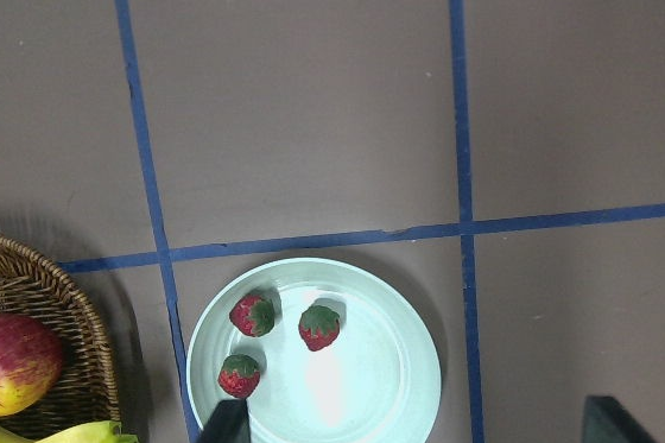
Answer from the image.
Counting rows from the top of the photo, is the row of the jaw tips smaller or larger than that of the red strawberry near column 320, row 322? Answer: Larger
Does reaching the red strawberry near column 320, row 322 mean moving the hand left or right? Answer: Left
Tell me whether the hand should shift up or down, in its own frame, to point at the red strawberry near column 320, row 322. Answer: Down
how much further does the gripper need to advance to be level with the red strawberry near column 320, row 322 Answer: Approximately 246 mm
